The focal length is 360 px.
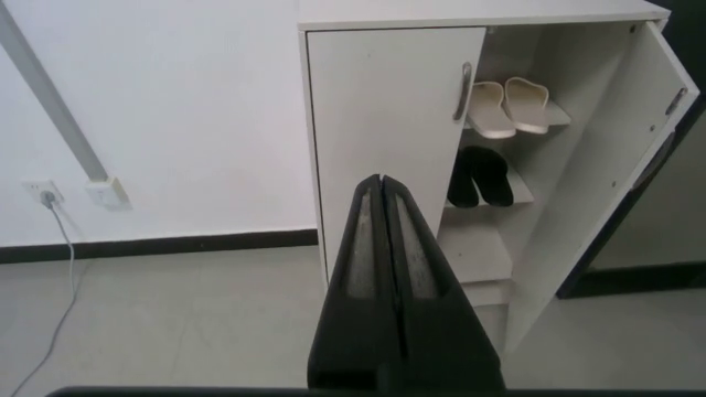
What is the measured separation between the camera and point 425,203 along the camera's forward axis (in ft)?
2.229

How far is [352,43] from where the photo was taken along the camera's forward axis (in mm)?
463

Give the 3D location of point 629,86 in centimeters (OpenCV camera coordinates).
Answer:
(40.9, -16.7, 52.6)

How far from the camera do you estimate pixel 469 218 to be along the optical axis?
102.2 centimetres

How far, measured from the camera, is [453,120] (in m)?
0.564

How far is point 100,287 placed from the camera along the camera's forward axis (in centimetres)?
102.6

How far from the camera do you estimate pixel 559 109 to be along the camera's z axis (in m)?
0.686

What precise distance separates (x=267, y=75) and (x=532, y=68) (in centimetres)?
56.9

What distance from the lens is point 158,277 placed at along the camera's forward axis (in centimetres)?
104.3

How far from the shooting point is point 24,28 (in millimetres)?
676

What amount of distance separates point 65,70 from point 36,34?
0.224 ft

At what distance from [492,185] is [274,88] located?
0.529 m

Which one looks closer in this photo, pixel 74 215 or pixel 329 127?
pixel 329 127

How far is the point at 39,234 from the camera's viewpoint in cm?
102.4

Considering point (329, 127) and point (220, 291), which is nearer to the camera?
point (329, 127)

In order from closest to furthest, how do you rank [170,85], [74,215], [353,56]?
[353,56], [170,85], [74,215]

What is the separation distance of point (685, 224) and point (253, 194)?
105.3 cm

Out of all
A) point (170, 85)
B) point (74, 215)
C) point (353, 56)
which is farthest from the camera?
point (74, 215)

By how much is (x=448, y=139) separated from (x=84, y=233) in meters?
1.034

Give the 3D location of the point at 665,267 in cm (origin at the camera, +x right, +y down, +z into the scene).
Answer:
(85.9, 18.2, 97.5)

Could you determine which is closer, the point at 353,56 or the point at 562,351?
the point at 353,56

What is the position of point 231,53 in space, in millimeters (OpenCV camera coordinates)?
(-238, -295, 727)

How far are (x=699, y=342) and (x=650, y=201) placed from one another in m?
0.516
